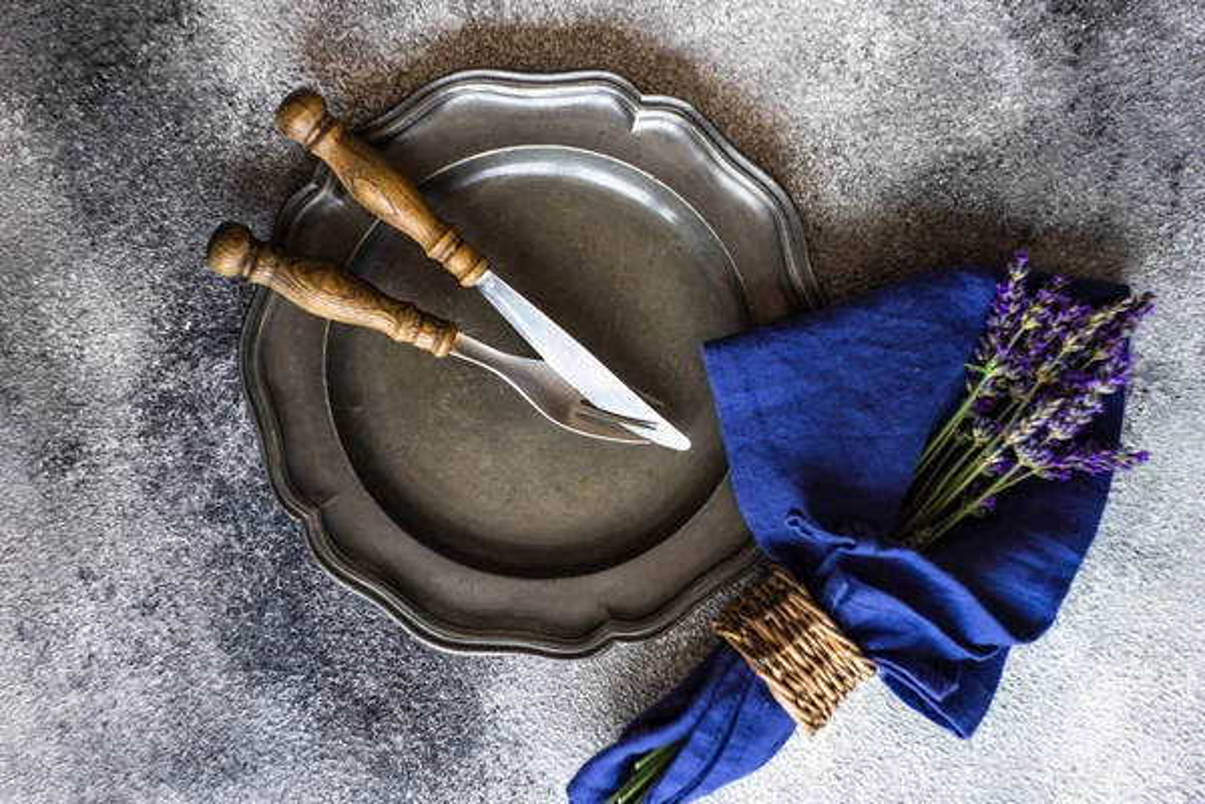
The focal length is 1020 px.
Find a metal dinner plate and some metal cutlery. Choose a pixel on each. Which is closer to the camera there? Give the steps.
Metal dinner plate: pixel (462, 433), depth ≈ 46.1 cm
Metal cutlery: pixel (410, 328), depth ≈ 41.8 cm
Comparison: 41.8 < 46.1
Closer to the camera: metal cutlery
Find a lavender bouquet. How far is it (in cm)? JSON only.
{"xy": [1025, 403], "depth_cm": 41.9}
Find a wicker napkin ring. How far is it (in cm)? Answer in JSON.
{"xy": [794, 648], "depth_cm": 42.4}
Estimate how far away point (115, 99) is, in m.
0.46
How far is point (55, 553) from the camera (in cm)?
47.5
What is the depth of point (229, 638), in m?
0.48
